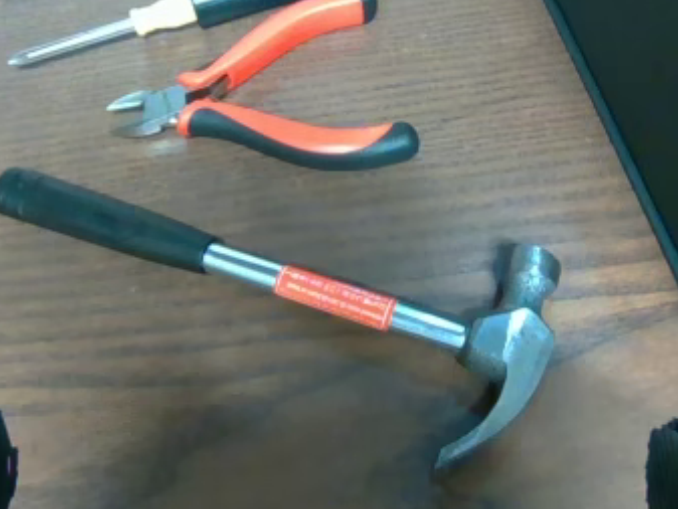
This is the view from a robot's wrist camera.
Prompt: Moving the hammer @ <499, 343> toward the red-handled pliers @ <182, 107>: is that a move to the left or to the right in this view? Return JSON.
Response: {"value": "left"}

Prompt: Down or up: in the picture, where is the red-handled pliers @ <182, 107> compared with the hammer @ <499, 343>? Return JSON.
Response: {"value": "up"}

